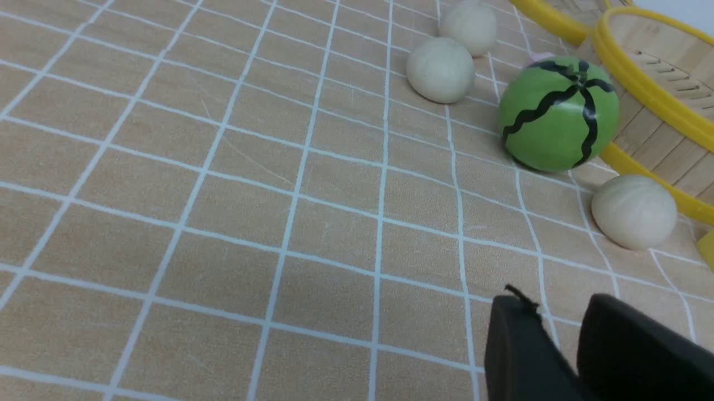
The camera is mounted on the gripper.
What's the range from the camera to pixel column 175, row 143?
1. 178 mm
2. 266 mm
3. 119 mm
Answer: 2. 266 mm
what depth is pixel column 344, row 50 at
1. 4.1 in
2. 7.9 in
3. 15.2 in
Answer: 3. 15.2 in
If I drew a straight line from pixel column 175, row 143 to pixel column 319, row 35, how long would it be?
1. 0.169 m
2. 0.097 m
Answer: 1. 0.169 m
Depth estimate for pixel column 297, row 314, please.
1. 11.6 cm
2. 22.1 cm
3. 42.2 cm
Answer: 2. 22.1 cm
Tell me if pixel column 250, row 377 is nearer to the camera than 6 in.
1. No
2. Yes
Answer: 1. No
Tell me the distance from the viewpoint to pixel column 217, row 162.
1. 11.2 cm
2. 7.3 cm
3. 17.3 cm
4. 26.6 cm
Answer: 4. 26.6 cm
